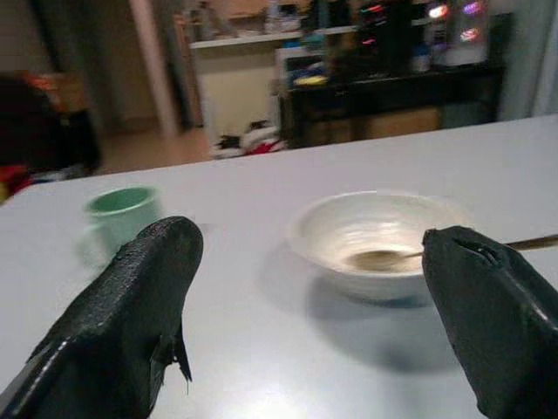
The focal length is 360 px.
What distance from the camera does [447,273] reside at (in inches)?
3.30

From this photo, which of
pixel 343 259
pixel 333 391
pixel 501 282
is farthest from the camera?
pixel 343 259

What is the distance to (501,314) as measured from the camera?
6.7cm

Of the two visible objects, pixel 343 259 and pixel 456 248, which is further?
pixel 343 259

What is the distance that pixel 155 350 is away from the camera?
0.071m

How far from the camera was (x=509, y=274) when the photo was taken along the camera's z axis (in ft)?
0.223

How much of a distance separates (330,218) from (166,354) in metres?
0.322

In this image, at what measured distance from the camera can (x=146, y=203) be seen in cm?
41.2

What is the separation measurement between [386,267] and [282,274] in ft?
0.357

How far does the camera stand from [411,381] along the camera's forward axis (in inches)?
10.08

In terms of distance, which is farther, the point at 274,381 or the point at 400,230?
the point at 400,230

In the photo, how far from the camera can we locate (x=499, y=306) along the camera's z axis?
6.8cm

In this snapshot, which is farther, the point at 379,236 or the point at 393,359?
the point at 379,236

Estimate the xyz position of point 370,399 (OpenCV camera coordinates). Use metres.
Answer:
(0.061, 0.130, 0.248)

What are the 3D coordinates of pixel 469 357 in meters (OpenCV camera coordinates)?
(0.040, 0.031, 0.077)

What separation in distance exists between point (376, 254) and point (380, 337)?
0.095 metres

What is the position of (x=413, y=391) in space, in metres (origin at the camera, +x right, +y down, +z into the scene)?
(0.092, 0.126, 0.250)

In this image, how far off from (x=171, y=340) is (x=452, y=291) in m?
0.064

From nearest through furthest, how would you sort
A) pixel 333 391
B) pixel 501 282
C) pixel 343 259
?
pixel 501 282, pixel 333 391, pixel 343 259

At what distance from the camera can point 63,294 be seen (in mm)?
396

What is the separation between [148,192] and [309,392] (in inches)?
11.86

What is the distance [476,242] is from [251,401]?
0.229 meters

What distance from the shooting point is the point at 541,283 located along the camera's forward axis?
6.6 cm
